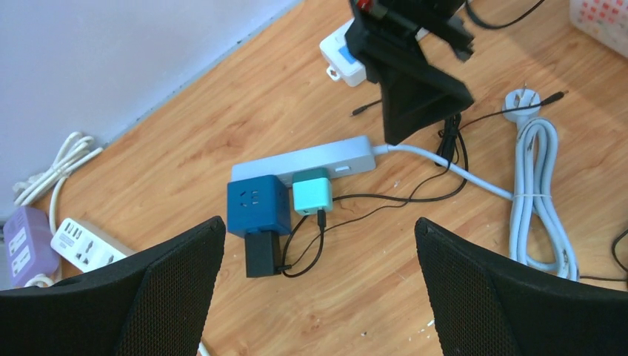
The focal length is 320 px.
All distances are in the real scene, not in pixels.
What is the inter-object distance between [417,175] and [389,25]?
8.25 inches

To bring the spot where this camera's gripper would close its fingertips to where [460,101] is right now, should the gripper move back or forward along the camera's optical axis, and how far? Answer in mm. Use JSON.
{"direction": "forward", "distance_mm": 74}

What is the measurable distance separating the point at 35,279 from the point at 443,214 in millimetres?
533

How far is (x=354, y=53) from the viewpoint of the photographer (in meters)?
0.181

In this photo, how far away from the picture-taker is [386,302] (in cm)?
33.9

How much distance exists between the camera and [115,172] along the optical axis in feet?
1.733

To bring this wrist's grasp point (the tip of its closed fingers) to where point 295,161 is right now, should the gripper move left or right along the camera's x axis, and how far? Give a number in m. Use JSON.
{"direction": "left", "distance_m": 0.027}

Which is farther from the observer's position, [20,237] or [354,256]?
[20,237]

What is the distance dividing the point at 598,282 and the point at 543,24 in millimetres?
302

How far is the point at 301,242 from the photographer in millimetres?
390

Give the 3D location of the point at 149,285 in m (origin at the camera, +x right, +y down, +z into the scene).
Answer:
(-0.045, 0.028, 0.085)

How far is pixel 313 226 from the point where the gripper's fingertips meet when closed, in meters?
0.246

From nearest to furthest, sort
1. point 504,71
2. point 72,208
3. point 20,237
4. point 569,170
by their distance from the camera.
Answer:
point 569,170 < point 504,71 < point 20,237 < point 72,208

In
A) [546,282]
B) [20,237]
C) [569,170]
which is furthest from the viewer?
[20,237]

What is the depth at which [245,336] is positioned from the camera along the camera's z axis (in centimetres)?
37.2

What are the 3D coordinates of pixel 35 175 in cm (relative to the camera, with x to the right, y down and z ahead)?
(-49.9, -1.0, 55.5)

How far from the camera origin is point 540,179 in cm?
31.8

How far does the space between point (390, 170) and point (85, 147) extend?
515mm

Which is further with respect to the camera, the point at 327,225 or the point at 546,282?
the point at 327,225

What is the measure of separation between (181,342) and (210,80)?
50.1 centimetres

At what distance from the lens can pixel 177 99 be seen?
54.2 centimetres

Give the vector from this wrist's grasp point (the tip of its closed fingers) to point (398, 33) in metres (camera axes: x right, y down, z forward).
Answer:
(0.050, -0.111, 0.051)

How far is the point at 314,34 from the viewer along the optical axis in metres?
0.496

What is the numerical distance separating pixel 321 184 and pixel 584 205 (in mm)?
265

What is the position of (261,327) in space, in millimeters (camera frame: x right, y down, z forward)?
(-68, 170, 370)

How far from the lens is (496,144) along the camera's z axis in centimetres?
35.8

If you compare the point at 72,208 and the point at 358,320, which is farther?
the point at 72,208
